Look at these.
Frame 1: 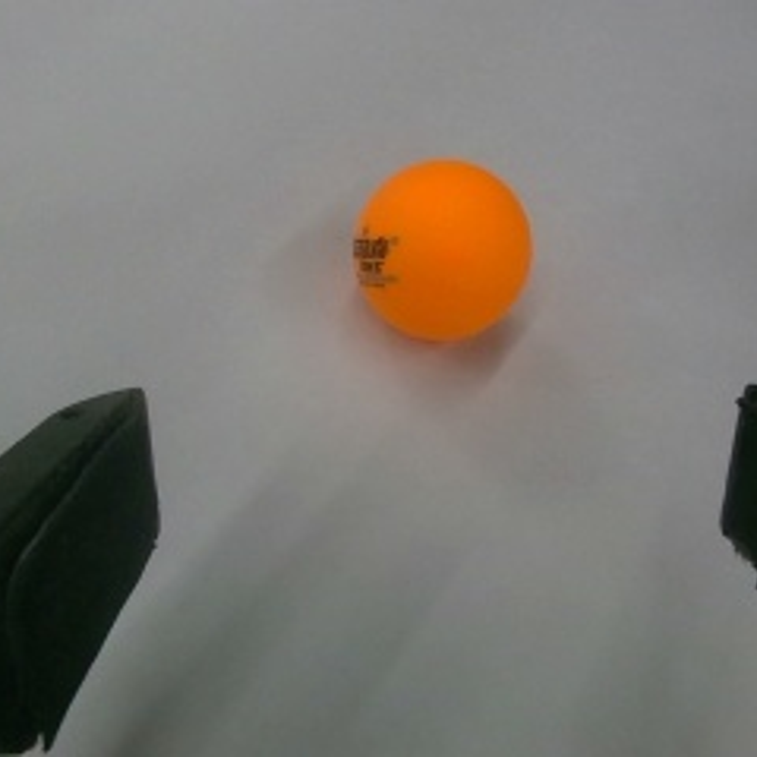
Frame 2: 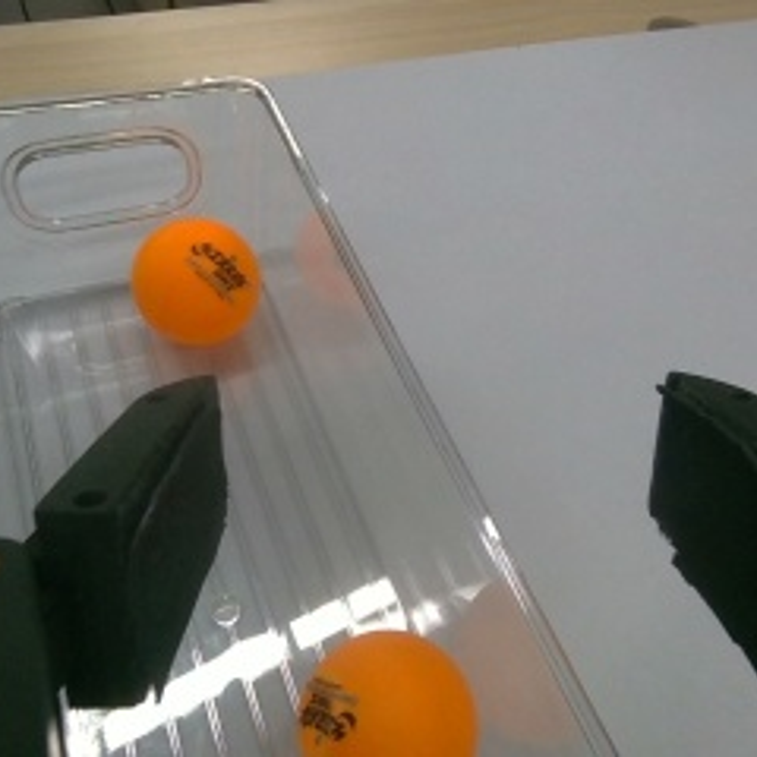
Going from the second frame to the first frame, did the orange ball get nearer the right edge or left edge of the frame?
Right edge

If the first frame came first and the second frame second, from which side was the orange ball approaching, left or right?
Right

